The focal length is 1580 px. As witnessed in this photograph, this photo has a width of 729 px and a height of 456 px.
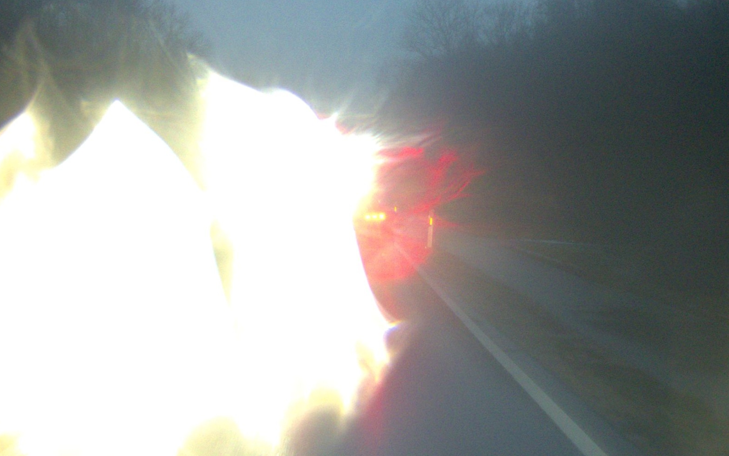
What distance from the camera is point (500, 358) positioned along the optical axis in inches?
609

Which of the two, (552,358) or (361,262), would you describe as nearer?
(552,358)

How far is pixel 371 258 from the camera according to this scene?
23.8 m

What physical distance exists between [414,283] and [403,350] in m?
1.02

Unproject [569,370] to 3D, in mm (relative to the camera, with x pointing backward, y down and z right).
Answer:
(-14029, 1255, 1816)

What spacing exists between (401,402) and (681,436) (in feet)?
43.2

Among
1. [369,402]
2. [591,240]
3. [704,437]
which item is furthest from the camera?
[591,240]

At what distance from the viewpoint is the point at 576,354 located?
15.6 m

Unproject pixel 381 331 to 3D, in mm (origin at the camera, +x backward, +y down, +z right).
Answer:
(-23763, 1540, 259)

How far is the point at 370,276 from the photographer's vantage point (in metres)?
23.8

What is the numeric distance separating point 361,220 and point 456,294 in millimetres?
1798

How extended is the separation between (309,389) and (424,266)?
252 cm

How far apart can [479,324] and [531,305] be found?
3931mm

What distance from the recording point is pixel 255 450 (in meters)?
9.33

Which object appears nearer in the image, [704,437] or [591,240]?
[704,437]

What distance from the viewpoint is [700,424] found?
10.9 m

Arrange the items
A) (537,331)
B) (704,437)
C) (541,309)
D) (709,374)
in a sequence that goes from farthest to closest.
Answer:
1. (541,309)
2. (537,331)
3. (704,437)
4. (709,374)

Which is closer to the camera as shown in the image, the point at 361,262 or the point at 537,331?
the point at 537,331

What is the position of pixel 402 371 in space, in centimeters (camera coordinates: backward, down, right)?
(-2369, 213, 57)

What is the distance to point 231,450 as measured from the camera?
9296mm

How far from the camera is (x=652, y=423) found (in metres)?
11.1

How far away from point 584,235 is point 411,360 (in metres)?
36.0

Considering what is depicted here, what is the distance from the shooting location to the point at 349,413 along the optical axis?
2358 centimetres
